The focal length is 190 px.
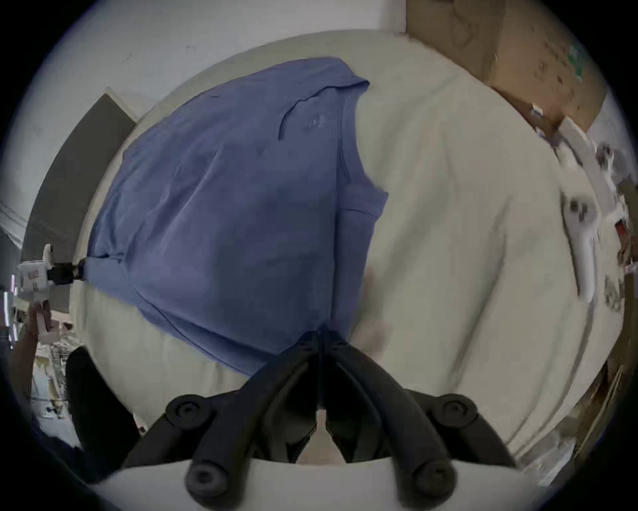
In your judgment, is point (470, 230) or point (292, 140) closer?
point (470, 230)

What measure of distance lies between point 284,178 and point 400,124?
117 millimetres

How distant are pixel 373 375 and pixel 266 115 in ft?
0.728

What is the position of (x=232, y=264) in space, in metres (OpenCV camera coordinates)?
(-0.061, 0.006, 0.124)

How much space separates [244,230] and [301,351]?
0.295ft

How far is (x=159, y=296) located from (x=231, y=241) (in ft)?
0.295

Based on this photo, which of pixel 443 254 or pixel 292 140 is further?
pixel 292 140

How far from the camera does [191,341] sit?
0.117m

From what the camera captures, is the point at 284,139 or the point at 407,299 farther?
the point at 284,139

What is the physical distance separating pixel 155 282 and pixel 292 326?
134mm

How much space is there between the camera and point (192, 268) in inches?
4.97

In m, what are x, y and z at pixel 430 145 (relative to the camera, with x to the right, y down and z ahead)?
(0.095, -0.093, 0.124)

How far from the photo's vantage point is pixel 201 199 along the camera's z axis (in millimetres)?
137

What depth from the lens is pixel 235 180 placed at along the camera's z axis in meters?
0.139

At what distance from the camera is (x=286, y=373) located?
6.8 cm

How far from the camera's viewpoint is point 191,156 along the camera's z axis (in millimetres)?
145

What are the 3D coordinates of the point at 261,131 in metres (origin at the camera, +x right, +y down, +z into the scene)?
(-0.054, -0.117, 0.148)

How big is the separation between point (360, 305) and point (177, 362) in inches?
6.30

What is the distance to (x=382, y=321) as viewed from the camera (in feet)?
0.327

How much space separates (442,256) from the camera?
10.2 cm

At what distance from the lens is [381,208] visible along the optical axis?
11.8 centimetres
